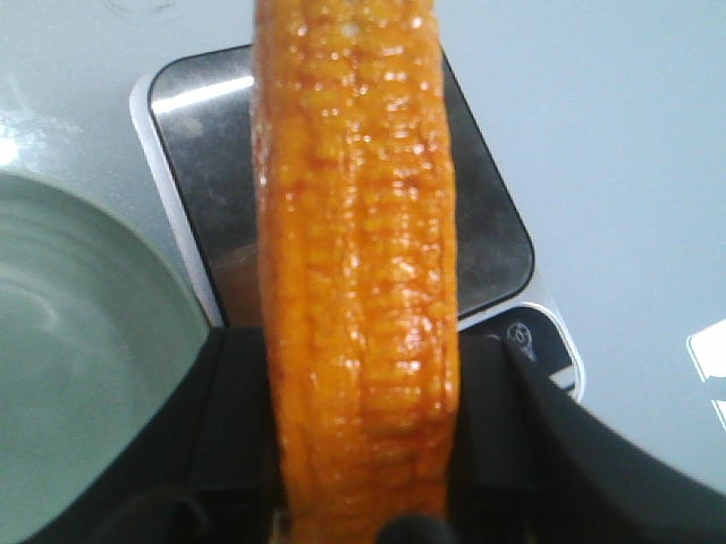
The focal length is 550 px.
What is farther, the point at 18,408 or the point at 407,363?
the point at 18,408

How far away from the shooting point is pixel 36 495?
0.203 meters

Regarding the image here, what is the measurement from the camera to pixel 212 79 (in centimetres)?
22.9

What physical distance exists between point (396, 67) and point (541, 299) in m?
0.192

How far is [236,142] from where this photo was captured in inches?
8.81

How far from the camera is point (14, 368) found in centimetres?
21.2

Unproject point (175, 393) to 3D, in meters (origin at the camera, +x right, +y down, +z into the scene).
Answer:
(-0.031, 0.024, 0.092)

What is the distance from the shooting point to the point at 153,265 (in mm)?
214

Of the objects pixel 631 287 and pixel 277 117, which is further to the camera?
pixel 631 287

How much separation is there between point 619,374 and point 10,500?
0.272 m

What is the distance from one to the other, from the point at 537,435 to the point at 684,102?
13.17 inches

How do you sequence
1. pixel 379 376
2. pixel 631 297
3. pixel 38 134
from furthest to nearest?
pixel 631 297 → pixel 38 134 → pixel 379 376

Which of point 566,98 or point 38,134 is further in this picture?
point 566,98

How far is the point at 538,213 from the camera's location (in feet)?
0.978

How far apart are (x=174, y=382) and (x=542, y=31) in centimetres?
28.1

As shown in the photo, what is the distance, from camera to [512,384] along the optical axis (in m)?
0.099

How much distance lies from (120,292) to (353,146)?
16.9cm

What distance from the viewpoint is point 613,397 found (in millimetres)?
281

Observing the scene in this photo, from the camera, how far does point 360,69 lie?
90 mm

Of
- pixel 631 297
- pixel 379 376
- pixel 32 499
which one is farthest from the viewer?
pixel 631 297

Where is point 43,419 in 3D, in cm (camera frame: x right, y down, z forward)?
(-12.0, 6.5, 21.0)

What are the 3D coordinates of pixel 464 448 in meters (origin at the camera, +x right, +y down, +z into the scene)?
(0.016, 0.032, 0.089)

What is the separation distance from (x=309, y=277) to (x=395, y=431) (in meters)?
0.028
